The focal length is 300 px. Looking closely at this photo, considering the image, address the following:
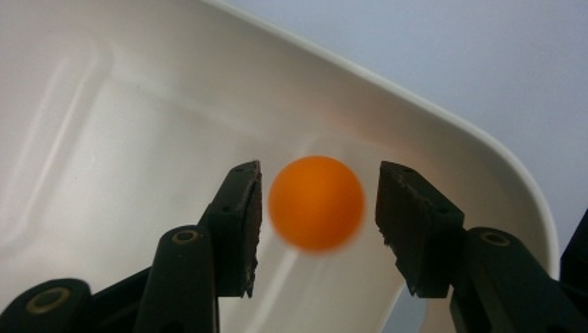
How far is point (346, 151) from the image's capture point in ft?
0.711

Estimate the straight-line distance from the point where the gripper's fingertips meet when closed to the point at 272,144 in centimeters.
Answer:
10.7

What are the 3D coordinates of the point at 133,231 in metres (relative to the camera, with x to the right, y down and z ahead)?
(-0.118, 0.047, 0.221)

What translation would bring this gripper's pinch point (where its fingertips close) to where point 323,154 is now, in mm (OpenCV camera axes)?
(12, -16, 102)

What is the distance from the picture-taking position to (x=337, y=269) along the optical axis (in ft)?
0.746

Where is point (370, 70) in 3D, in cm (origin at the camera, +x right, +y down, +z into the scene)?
(5.5, -6.9, 21.6)

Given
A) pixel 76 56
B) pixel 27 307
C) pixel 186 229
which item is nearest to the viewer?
pixel 27 307

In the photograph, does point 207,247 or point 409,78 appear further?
point 409,78

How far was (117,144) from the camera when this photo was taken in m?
0.216

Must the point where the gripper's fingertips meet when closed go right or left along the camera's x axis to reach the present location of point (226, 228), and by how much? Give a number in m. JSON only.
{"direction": "left", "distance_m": 0.026}

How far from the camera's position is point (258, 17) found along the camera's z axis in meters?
0.214

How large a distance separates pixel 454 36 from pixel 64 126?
0.940ft

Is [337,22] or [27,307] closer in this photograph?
[27,307]

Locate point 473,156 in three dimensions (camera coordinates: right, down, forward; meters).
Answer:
(0.131, -0.008, 0.218)

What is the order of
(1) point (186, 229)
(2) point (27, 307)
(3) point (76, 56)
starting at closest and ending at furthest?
1. (2) point (27, 307)
2. (1) point (186, 229)
3. (3) point (76, 56)

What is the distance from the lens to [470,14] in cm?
21.2

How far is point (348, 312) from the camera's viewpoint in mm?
231

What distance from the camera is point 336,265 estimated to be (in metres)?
0.227

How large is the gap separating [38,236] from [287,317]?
19.5 cm

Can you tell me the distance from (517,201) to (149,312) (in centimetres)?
25.6

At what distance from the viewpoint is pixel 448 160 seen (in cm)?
21.8

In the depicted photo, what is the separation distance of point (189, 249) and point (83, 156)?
203mm

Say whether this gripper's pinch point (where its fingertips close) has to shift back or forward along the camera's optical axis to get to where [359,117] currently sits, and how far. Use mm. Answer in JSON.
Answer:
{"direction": "forward", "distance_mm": 104}

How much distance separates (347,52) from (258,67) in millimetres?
65

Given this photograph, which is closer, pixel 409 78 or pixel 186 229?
pixel 186 229

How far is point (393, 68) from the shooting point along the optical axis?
0.216m

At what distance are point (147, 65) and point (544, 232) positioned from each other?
0.310 m
